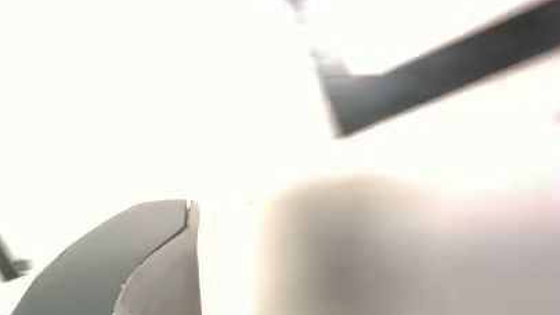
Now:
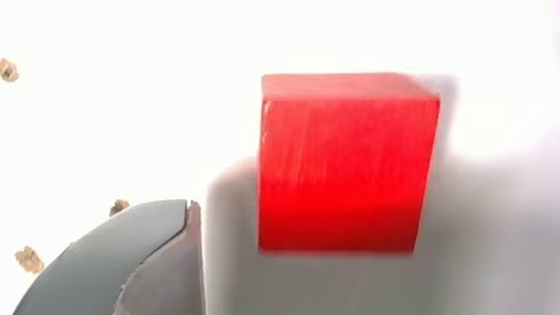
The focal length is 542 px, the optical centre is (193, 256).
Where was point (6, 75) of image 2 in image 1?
out of view
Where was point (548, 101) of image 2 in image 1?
out of view
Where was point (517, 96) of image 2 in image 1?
out of view
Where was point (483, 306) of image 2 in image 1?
out of view
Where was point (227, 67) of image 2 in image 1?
out of view
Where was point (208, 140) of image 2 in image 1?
out of view
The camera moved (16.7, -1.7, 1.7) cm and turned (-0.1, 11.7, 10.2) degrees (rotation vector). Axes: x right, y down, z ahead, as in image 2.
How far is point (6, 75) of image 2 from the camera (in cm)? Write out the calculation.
Same point in image 1: out of view, so can't triangulate
Depth by eye ≈ 16.4 cm
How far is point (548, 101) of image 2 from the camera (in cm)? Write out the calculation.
Same point in image 1: out of view, so can't triangulate
Depth by eye ≈ 15.3 cm
